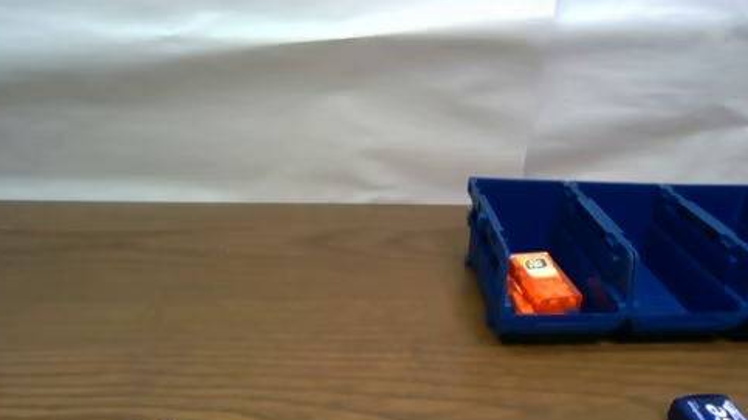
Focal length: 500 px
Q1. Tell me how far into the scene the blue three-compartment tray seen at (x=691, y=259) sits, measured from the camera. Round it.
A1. It's roughly 18 inches from the lens.

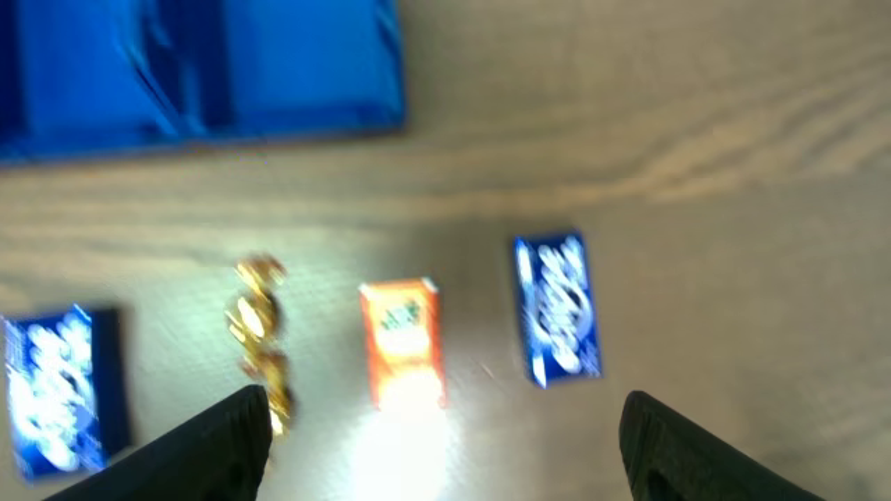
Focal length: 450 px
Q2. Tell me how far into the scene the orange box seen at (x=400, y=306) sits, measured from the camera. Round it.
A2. It's roughly 9 inches from the lens.

